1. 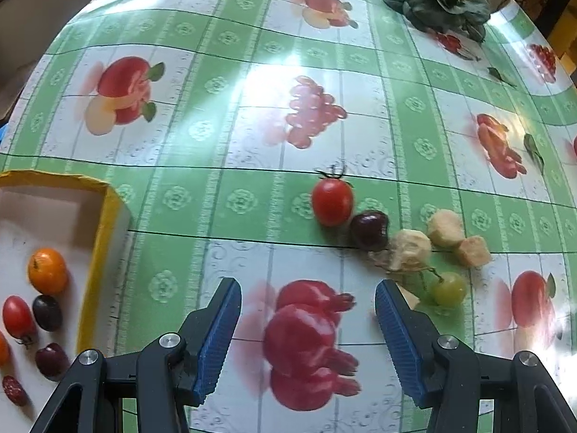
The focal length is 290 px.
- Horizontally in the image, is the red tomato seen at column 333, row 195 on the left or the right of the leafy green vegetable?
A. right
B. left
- B
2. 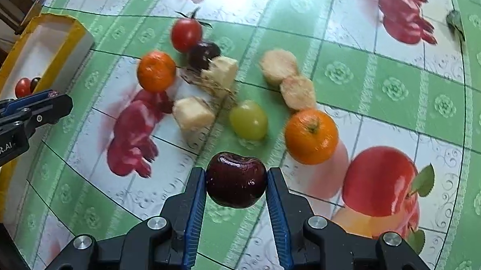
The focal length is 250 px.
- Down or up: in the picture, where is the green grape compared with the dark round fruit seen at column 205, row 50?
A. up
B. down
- B
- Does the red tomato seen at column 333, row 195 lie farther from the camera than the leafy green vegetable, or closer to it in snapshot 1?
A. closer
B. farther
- A
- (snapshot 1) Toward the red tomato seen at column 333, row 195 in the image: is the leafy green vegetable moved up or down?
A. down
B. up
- A
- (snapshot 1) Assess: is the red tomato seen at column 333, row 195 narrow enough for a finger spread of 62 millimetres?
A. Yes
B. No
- A
